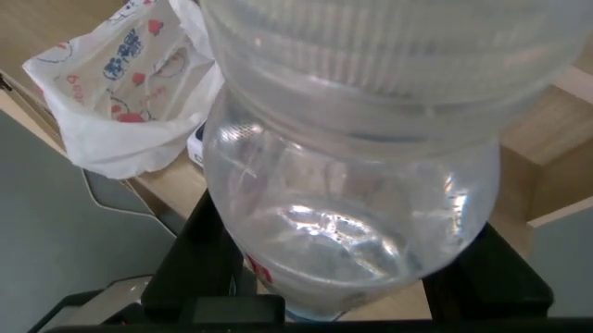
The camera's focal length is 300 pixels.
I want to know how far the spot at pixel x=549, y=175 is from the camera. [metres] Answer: 0.514 metres
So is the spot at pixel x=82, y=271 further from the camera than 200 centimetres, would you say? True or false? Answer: false
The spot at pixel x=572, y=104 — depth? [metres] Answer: 0.480 metres
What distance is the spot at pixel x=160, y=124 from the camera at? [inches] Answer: 18.5 inches
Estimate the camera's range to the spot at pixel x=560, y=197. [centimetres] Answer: 46.3 centimetres
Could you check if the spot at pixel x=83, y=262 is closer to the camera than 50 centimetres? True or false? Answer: false
